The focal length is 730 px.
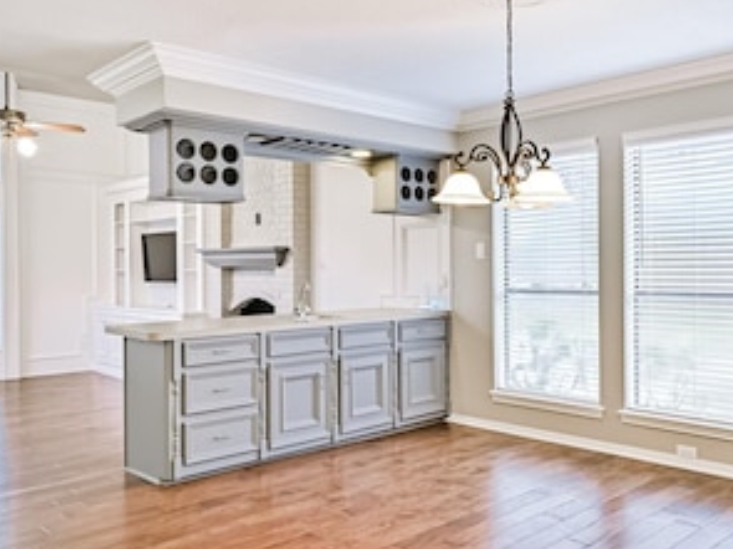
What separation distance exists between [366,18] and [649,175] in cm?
226

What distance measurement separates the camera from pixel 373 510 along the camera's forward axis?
3.99m

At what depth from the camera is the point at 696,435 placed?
456 cm

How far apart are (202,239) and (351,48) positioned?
15.2 feet

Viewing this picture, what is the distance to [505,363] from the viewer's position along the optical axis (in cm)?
572

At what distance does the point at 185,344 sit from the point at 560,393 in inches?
106

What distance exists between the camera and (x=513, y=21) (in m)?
3.74

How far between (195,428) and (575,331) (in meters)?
2.71

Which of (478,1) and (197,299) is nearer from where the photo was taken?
(478,1)

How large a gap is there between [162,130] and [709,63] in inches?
135

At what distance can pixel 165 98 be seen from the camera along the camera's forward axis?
434 centimetres

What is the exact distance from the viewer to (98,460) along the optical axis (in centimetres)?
513

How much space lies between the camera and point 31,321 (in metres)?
9.06

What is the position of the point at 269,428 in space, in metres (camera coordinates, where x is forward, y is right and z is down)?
(5.01, -0.65, 1.04)

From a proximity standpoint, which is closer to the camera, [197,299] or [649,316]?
[649,316]

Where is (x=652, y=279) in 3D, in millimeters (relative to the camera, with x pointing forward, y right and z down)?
(4763, 1908, 30)

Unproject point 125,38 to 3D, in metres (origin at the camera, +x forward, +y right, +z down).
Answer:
(4.06, -1.32, -1.31)

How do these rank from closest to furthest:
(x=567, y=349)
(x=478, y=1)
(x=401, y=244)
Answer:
(x=478, y=1) < (x=567, y=349) < (x=401, y=244)

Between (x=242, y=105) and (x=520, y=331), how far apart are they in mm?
2671

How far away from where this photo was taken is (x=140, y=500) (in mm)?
4246

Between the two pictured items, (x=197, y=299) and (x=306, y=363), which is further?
(x=197, y=299)

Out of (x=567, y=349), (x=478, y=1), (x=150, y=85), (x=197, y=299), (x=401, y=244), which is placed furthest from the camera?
(x=197, y=299)

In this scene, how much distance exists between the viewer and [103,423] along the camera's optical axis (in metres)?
6.34
